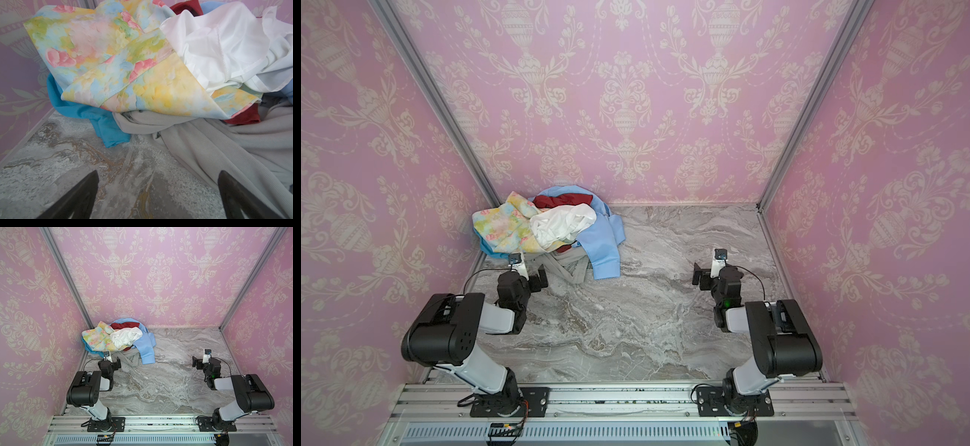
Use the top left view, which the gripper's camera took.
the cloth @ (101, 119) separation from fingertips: 0.130 m
